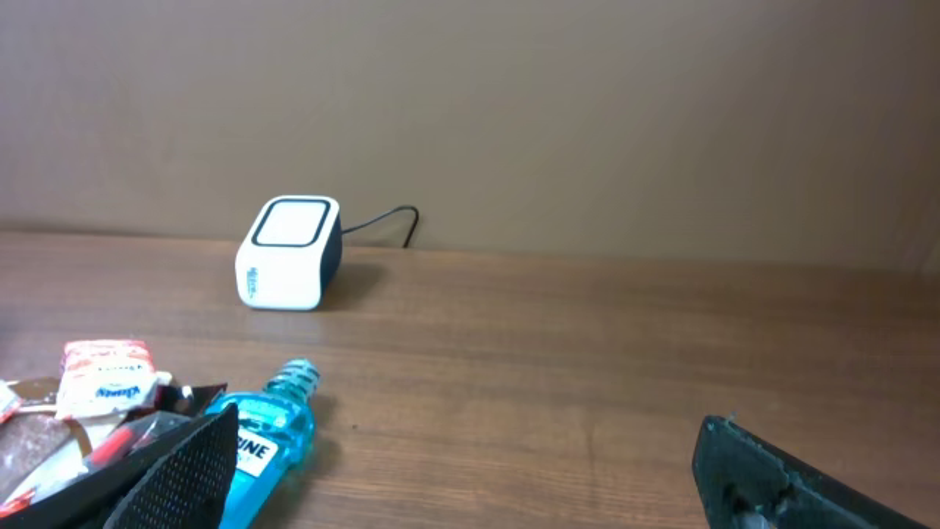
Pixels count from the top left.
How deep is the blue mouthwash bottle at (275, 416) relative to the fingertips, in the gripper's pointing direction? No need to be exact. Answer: The approach depth from the fingertips to the blue mouthwash bottle at (275, 416) is about 165 millimeters.
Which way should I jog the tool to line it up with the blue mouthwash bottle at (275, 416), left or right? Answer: Horizontally, the blue mouthwash bottle at (275, 416) is offset from the gripper to the left.
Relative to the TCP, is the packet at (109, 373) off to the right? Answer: no
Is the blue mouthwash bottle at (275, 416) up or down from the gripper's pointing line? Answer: For pointing at the blue mouthwash bottle at (275, 416), the required vertical shift in the gripper's frame is down.
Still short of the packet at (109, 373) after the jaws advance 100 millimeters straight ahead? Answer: yes
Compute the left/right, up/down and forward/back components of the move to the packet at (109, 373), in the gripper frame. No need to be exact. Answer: Measured from the fingertips in the gripper's own frame, the packet at (109, 373) lies 245 millimeters left, 132 millimeters down and 188 millimeters forward.
